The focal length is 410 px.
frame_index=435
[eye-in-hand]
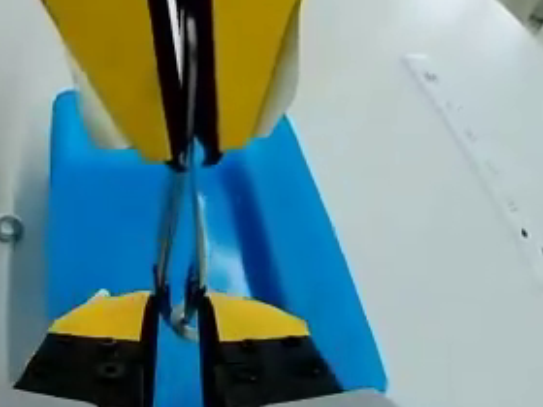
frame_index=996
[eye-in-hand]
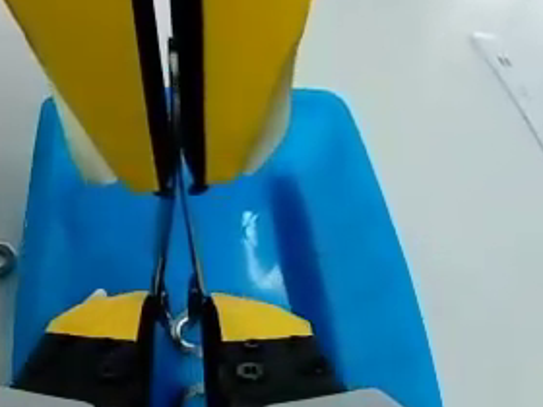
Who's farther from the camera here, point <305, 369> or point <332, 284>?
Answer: Point <332, 284>
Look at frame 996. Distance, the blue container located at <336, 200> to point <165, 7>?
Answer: Approximately 7.4 inches
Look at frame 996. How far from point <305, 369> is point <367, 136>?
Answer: Approximately 7.1 inches
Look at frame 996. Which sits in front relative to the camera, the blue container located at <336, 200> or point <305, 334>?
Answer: Point <305, 334>
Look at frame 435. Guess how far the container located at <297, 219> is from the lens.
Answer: Approximately 8.0 inches
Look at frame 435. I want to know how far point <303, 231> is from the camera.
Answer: Approximately 7.9 inches
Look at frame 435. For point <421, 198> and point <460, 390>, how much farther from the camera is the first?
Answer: Approximately 3.2 inches
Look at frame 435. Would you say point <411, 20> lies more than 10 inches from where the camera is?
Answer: Yep
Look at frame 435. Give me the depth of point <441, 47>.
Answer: Approximately 19.3 inches
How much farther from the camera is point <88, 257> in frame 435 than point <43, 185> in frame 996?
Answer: 2.7 inches
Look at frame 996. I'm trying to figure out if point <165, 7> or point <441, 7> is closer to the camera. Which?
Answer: Point <165, 7>
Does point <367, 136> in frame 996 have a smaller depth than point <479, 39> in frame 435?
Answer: Yep
